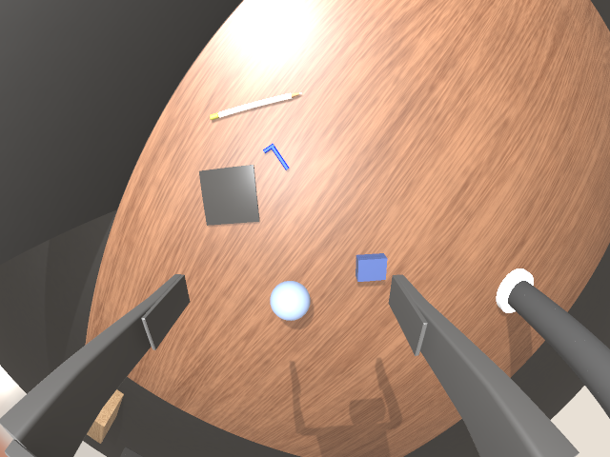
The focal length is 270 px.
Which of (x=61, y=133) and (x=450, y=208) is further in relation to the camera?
(x=61, y=133)

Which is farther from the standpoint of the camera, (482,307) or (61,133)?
(61,133)

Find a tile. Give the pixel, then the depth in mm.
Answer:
[230, 195], 346 mm

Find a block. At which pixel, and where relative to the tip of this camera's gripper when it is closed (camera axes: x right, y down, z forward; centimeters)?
(371, 267), offset (10.1, 2.4, 23.8)

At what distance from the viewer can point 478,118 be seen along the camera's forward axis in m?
0.313

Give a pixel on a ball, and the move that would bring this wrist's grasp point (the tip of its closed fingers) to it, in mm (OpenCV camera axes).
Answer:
(290,300), offset (-10, 64, 215)

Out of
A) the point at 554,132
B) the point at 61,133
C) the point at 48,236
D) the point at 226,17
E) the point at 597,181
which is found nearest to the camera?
the point at 554,132

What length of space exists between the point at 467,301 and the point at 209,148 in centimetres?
48.7

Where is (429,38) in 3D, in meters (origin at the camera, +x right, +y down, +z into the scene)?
(0.176, -0.270, 0.281)

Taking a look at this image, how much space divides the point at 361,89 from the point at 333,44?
7.3cm

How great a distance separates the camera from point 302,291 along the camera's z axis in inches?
13.76

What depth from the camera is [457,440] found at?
1588 mm

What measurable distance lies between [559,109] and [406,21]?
0.340 metres

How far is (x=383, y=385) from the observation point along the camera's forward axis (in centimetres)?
46.0

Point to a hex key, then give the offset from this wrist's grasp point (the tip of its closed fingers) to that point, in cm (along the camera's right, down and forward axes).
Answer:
(277, 155), offset (-2.6, -12.3, 20.8)

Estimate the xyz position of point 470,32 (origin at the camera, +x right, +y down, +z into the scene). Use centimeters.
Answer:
(25.2, -29.9, 27.2)

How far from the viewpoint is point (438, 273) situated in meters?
0.385

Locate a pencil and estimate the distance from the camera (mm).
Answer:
(253, 105), 308 mm

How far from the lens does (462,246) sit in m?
0.372

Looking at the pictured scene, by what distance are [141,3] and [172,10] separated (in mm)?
137

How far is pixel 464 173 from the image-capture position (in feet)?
1.111

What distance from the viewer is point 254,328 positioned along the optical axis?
0.414 meters
